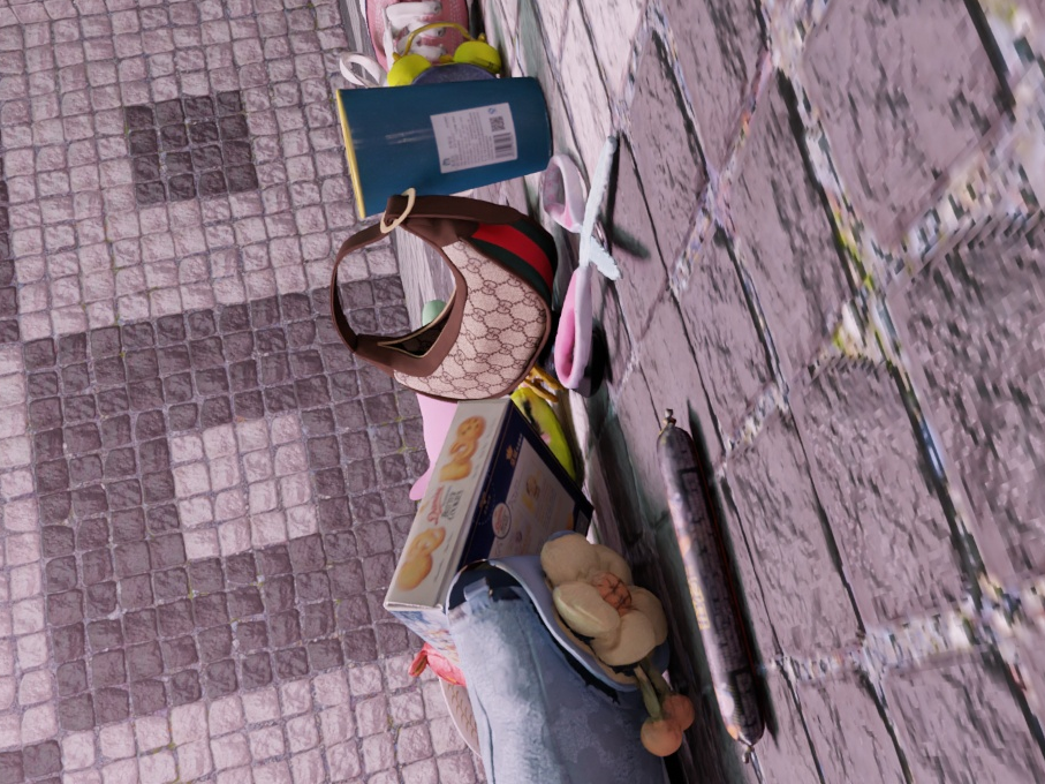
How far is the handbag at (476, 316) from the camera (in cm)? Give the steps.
Opposite edges: (329, 295), (553, 295)
Actual size across the line of sight ≈ 14.2 cm
Size in the image = 553 - 329 = 224 px
Focal length ≈ 1060 px
Distance from the camera = focal length · actual size / size in the image = 1060 · 14.2 / 224 = 67.2 cm
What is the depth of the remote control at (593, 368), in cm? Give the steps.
Opposite edges: (538, 369), (604, 331)
Actual size across the line of sight ≈ 4.9 cm
Size in the image = √((604 - 538)² + (369 - 331)²) = 76 px
Distance from the camera = focal length · actual size / size in the image = 1060 · 4.9 / 76 = 68.3 cm
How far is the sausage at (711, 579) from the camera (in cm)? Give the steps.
Opposite edges: (667, 412), (751, 749)
Actual size across the line of sight ≈ 15.1 cm
Size in the image = √((751 - 667)² + (749 - 412)²) = 347 px
Distance from the camera = focal length · actual size / size in the image = 1060 · 15.1 / 347 = 46.1 cm
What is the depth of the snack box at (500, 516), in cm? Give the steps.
Opposite edges: (545, 446), (385, 609)
Actual size across the line of sight ≈ 14.5 cm
Size in the image = √((545 - 385)² + (609 - 446)²) = 228 px
Distance from the camera = focal length · actual size / size in the image = 1060 · 14.5 / 228 = 67.4 cm
